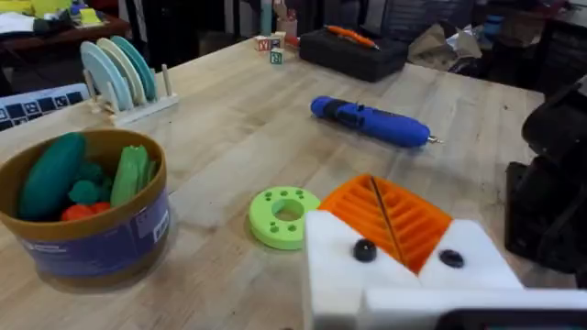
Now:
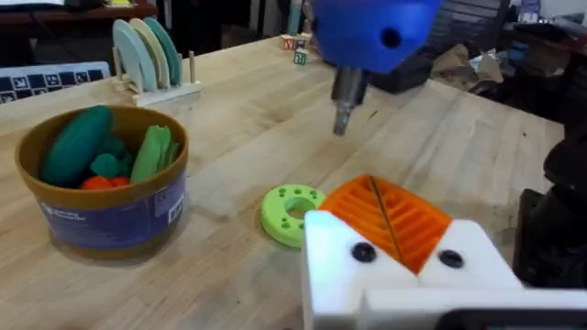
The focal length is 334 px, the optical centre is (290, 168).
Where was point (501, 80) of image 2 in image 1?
[480, 55]
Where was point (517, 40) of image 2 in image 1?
[491, 14]
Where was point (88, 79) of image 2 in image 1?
[68, 102]
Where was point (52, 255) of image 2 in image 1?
[41, 288]
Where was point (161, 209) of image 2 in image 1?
[145, 229]
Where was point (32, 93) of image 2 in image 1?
[12, 123]
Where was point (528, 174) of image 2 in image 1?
[512, 147]
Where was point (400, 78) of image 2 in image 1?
[377, 66]
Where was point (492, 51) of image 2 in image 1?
[468, 27]
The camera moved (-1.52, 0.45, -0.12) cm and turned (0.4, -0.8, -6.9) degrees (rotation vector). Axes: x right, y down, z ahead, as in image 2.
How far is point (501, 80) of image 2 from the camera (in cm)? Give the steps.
In image 1: (480, 55)
Lens distortion: small
With the camera's turn undone = (480, 55) rotated by (-0.4, 0.8, 6.9) degrees = (498, 81)
Disparity in x = 498 - 501 = -3 px, too small to triangulate
Depth by eye ≈ 148.0 cm
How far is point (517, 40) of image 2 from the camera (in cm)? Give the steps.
In image 1: (491, 14)
Lens distortion: small
With the camera's turn undone = (491, 14) rotated by (-0.4, 0.8, 6.9) degrees = (514, 41)
Disparity in x = 514 - 517 = -3 px, too small to triangulate
Depth by eye ≈ 158.8 cm
